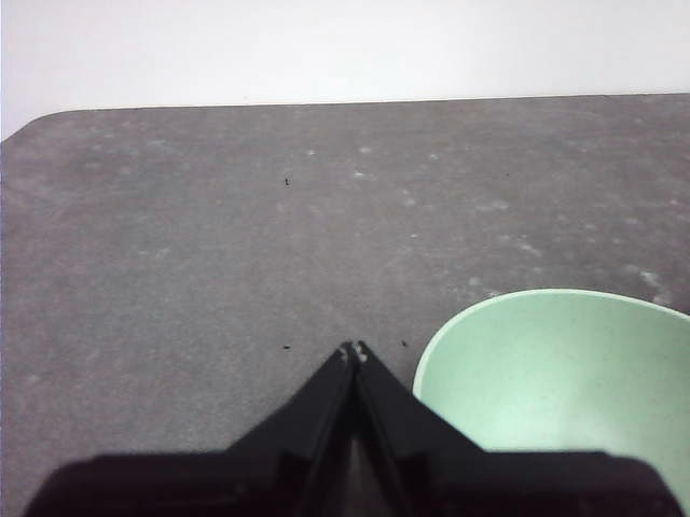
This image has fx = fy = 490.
Estimate the distance that separates point column 633, row 134 and point column 205, row 434. Report lengths in metres. Tell me briefly.

Somewhere around 0.644 m.

How far is point column 620, row 396 located from point column 308, row 57? Report lengths in metres. Answer in a sentence.

It comes to 0.652 m.

depth from camera for point column 179, row 114
Report lengths in metres. Tell me briefly.

0.713 m or so.

Is point column 308, row 57 nearer the camera than point column 205, row 434, or is it the reverse? Tell me briefly.

Should be point column 205, row 434.

Distance from point column 398, row 476 to point column 335, row 438? Report lengths in metres. Tell me briefly.

approx 0.027 m

